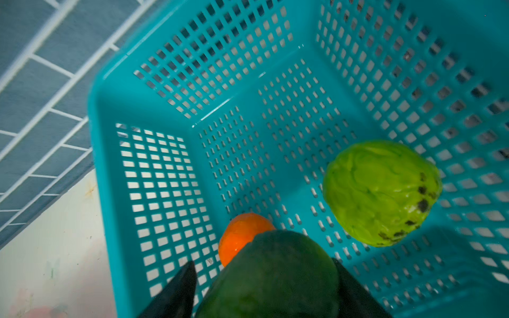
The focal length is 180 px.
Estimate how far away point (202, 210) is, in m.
0.209
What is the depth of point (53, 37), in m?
0.188
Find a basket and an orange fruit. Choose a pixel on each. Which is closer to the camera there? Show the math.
Basket: pixel (154, 179), depth ≈ 17.9 cm
Orange fruit: pixel (239, 234), depth ≈ 15.5 cm
Compare the depths: 15.5 < 17.9
Closer: orange fruit
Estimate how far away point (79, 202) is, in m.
0.321
